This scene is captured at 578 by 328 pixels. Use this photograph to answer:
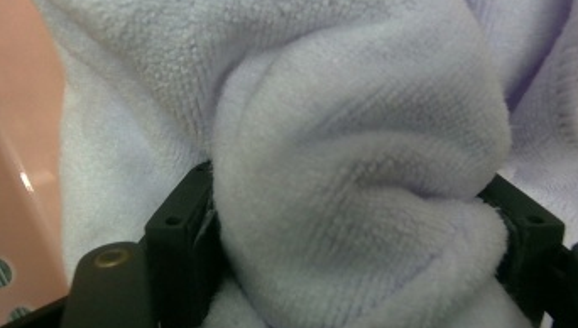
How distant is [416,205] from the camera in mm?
66

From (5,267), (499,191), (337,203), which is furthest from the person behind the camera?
(5,267)

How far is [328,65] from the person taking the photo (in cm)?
6.3

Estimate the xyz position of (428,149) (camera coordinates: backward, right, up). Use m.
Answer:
(-0.066, 0.026, 0.003)

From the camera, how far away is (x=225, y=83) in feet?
0.256

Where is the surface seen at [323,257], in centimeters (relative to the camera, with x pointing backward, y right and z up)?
(-6.4, 0.6, -1.6)

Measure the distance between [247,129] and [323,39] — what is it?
2.1 cm

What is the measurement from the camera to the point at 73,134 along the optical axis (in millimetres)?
95

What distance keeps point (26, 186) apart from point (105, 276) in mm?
86

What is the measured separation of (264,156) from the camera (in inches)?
2.60

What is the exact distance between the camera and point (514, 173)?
11.2 cm

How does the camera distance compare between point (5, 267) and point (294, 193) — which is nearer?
point (294, 193)

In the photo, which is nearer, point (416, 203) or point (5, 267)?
point (416, 203)

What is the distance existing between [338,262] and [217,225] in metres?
0.029

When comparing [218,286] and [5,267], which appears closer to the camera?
[218,286]

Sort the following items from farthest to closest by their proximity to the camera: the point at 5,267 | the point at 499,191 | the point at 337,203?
the point at 5,267 → the point at 499,191 → the point at 337,203

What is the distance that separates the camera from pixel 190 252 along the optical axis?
2.79 inches

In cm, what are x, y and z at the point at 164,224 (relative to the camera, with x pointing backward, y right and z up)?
(-7.2, -2.4, -1.2)

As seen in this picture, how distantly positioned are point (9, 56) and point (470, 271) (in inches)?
5.85

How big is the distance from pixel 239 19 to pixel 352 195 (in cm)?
3.9

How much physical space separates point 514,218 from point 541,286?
0.014 m

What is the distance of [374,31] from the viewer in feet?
0.212

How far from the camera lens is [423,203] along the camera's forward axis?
0.220 ft
